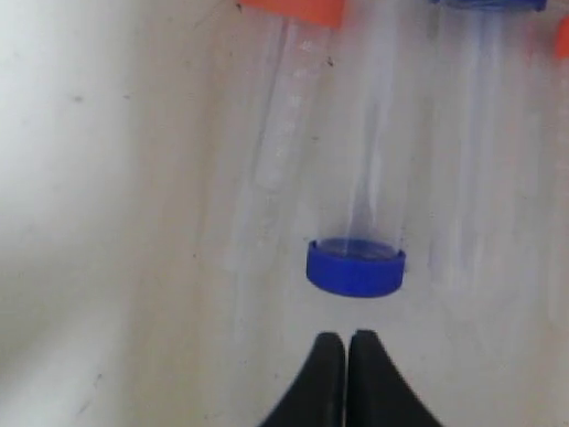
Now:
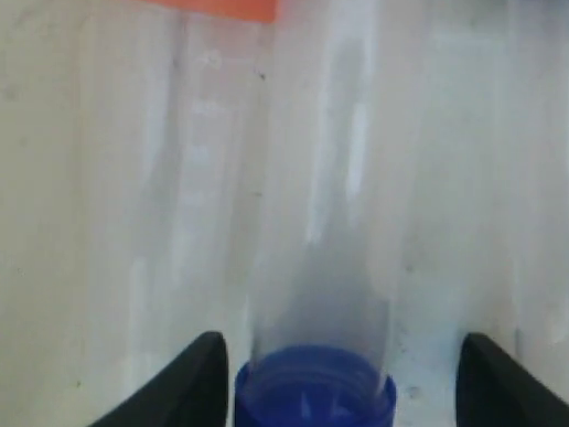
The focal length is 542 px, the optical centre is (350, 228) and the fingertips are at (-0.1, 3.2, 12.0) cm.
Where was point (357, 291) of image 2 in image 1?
[380, 213]
